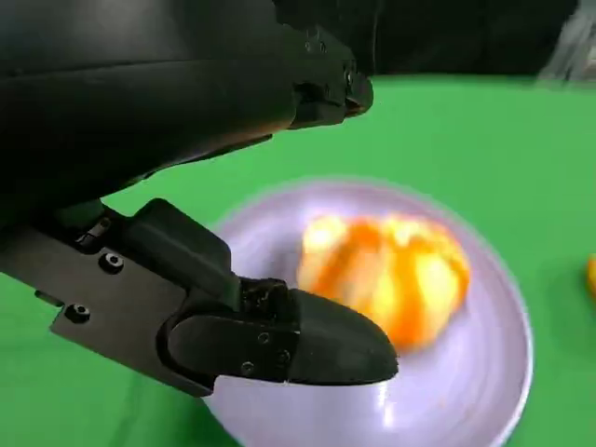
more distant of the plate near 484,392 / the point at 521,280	the point at 521,280
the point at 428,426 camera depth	7.3 in
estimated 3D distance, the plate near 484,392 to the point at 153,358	7.0 in
